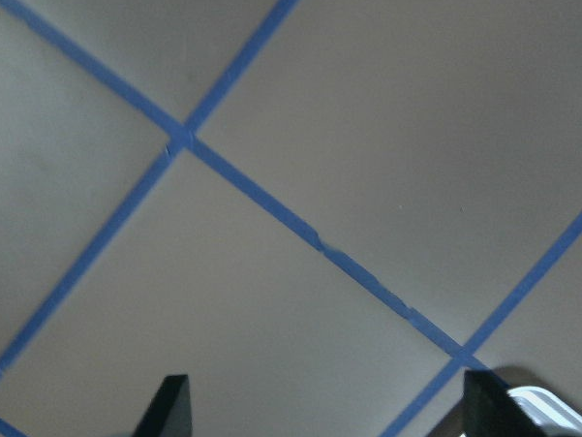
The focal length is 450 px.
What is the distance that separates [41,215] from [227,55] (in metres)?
0.156

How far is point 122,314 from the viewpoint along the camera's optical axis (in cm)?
30.0

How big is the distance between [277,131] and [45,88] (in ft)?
0.474

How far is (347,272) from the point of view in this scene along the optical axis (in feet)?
0.979

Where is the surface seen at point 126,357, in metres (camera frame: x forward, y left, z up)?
(0.305, 0.112, -0.094)

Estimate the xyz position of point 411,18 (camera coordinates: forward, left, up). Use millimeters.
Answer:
(273, -73, 121)

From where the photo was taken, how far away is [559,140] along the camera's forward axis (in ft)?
0.940

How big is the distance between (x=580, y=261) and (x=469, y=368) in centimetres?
10.4

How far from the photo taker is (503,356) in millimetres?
310

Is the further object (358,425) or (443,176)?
(358,425)

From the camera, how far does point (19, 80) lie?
27.5 cm

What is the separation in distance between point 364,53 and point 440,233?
124 mm

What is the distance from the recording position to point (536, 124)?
0.285 meters

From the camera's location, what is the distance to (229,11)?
0.887ft

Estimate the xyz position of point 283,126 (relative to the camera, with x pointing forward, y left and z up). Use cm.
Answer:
(28.2, 0.5, 5.7)

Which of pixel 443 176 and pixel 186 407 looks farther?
pixel 443 176

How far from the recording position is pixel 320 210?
29.1 centimetres

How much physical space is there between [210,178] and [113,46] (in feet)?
0.320

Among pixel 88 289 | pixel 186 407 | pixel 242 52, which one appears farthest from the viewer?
pixel 88 289

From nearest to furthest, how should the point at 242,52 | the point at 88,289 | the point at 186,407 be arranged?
the point at 186,407
the point at 242,52
the point at 88,289

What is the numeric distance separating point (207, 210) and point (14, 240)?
5.01 inches

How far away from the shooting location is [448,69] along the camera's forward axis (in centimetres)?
27.8

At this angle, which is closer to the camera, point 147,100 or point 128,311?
point 147,100
